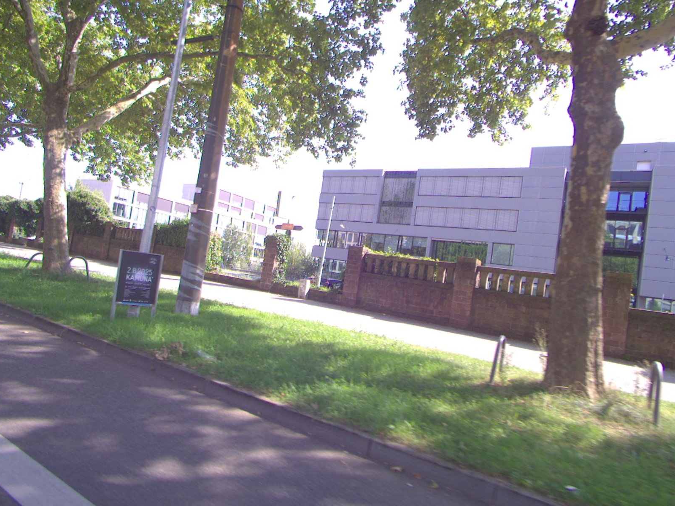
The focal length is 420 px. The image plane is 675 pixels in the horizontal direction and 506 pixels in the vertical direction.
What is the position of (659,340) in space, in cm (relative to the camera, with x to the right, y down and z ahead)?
(942, 247, 1186)

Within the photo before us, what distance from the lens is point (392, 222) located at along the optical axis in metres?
55.2

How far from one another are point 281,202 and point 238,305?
344 inches

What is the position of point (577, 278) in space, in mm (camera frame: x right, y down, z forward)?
(3220, 336, 5485)

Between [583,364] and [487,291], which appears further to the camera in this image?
[487,291]

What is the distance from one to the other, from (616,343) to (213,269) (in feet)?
60.2

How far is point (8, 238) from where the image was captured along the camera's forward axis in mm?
35044

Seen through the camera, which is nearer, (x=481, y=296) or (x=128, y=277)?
(x=128, y=277)

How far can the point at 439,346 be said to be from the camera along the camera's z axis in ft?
32.3

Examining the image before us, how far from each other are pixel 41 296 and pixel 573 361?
9350 millimetres

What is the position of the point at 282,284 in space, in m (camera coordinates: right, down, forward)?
(-2.56, 1.44, 19.45)

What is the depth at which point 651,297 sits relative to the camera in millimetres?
39661

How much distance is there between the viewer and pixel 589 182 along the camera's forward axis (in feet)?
18.2

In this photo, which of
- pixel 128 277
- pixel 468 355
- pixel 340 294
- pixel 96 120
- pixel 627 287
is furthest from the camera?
pixel 340 294

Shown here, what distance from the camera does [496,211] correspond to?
48.0 metres

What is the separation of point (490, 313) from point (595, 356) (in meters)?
9.28

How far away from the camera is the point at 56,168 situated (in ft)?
42.9

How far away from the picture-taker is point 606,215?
18.4ft

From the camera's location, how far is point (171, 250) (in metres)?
24.2

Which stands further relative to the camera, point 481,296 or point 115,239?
point 115,239

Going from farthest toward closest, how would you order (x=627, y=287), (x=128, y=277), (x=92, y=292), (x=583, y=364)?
1. (x=627, y=287)
2. (x=92, y=292)
3. (x=128, y=277)
4. (x=583, y=364)

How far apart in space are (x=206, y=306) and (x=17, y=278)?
4700 mm

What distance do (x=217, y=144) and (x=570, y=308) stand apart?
7.92 m
